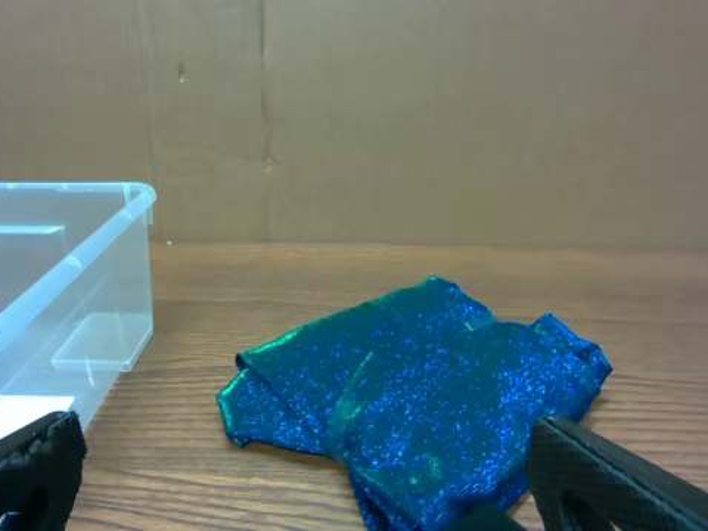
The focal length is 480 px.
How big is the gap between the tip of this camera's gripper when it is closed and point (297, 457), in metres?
0.24

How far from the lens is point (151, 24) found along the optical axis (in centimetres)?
52.7

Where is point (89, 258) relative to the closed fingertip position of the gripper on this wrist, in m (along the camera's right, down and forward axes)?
(-0.159, -0.039, 0.196)

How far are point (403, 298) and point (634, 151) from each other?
37.1 centimetres

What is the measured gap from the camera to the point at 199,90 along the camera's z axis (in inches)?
21.98

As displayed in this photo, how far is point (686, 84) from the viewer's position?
1.893 ft

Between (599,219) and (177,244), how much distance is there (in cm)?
54.8

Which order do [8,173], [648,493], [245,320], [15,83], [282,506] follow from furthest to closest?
1. [8,173]
2. [15,83]
3. [245,320]
4. [282,506]
5. [648,493]

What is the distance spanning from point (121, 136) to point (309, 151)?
0.24 metres

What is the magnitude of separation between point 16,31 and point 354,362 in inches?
21.73

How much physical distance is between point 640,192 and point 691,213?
7.2 centimetres

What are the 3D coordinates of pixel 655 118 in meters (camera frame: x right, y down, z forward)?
(0.349, -0.171, 0.591)

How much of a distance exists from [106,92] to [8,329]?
0.43m

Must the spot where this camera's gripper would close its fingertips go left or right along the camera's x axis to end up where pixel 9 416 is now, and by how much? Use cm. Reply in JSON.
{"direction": "left", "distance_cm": 17.8}

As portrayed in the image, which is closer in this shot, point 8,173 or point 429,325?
point 429,325

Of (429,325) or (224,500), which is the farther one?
(429,325)

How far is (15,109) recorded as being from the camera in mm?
558

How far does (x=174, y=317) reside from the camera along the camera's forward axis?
464mm

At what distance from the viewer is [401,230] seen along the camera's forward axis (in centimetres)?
63.8

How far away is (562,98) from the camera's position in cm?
57.8

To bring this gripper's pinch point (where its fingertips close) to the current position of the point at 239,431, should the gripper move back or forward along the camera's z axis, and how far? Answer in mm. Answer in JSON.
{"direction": "forward", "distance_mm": 226}

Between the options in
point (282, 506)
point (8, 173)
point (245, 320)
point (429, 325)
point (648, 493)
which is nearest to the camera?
point (648, 493)

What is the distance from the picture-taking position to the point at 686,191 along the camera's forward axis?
62.8 cm

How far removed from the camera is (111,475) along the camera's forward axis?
295 millimetres

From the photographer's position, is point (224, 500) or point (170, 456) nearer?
point (224, 500)

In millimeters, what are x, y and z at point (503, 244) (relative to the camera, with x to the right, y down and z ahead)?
(194, -28, 650)

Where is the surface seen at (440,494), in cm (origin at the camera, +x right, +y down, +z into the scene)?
(4.7, 12.7, 27.0)
